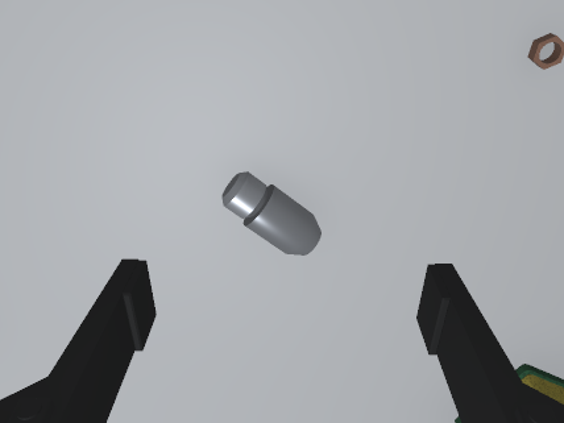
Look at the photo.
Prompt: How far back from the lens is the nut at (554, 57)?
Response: ~0.154 meters

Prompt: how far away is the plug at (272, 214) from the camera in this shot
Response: ~0.174 meters

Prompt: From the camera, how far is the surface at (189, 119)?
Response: ~0.176 meters

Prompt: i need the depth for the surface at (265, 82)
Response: ~0.167 meters

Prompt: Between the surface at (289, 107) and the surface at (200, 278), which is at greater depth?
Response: The surface at (200, 278)

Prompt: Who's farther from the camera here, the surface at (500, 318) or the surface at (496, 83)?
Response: The surface at (500, 318)

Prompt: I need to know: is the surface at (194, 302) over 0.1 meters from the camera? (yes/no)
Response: Yes

